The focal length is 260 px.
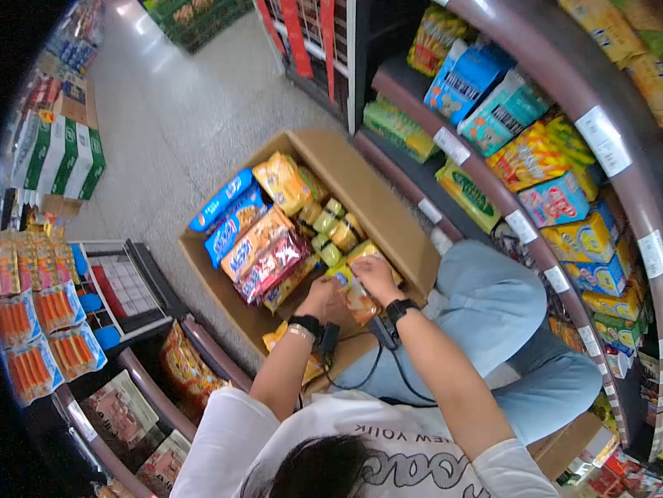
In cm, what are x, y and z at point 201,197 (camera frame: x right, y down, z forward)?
(-51.6, -19.4, 90.1)

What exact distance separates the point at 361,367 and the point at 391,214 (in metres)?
0.347

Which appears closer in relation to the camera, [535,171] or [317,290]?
[535,171]

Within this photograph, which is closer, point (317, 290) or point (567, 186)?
point (567, 186)

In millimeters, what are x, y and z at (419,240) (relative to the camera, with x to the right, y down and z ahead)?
(222, -23, 626)

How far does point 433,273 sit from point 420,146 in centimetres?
34.3

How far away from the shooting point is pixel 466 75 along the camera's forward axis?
0.304m

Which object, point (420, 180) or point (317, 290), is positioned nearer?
point (317, 290)

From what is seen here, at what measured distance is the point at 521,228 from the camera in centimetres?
42.1

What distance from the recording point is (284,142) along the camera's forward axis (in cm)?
63.2

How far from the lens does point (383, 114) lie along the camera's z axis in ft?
2.067

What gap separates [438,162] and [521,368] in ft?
2.059

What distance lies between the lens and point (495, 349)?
32.2 centimetres

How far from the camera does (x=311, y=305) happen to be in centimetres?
49.9

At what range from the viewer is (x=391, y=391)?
15.84 inches

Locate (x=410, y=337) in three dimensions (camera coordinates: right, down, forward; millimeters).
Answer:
(118, 139, 367)

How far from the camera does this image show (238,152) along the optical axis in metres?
0.889

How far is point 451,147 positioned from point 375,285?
312mm

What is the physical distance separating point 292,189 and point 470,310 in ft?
1.569

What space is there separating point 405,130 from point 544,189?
417 mm

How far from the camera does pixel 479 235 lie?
26.41 inches
